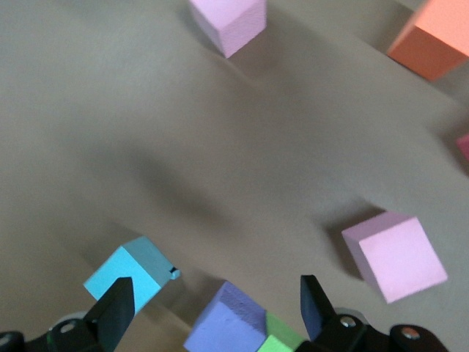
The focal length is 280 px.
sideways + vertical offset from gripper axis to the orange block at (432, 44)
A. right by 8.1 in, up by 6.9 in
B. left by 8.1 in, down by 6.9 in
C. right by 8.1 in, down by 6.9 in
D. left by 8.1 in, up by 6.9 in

A. right by 8.1 in, up by 6.9 in

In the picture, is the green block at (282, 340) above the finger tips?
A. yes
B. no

B. no

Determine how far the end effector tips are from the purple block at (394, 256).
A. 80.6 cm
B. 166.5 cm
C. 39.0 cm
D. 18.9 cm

D. 18.9 cm

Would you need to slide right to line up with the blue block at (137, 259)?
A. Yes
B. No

B. No

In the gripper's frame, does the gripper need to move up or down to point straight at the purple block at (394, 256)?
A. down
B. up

A. down

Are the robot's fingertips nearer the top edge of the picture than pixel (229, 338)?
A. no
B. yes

B. yes

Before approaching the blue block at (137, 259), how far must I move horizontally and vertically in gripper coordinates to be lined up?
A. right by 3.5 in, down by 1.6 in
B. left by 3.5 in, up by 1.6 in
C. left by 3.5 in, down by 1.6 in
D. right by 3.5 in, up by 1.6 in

C. left by 3.5 in, down by 1.6 in

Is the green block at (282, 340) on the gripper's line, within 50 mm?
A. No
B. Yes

A. No

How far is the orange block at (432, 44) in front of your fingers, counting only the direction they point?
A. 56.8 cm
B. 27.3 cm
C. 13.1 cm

C. 13.1 cm

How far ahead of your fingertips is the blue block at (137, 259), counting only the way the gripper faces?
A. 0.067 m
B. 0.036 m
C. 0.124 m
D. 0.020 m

C. 0.124 m

